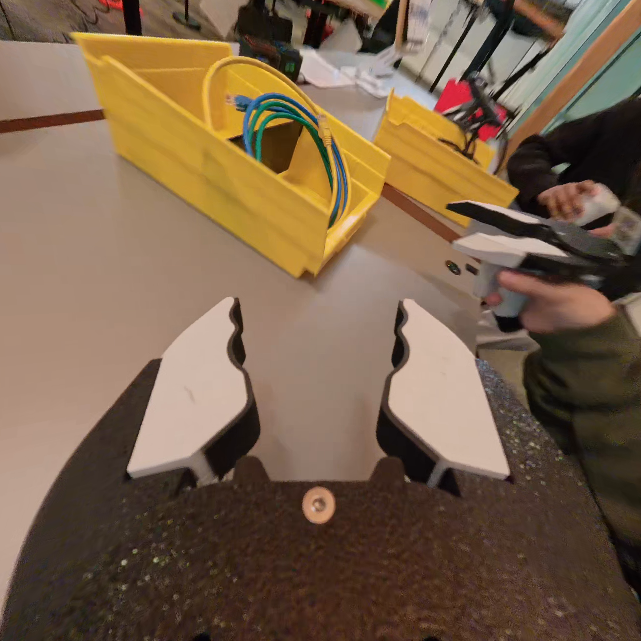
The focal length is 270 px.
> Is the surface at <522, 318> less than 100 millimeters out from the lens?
nope
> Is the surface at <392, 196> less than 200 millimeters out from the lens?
nope
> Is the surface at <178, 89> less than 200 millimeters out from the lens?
nope
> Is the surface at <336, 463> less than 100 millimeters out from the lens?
nope
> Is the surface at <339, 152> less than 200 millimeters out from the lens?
nope
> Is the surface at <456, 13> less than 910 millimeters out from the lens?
nope
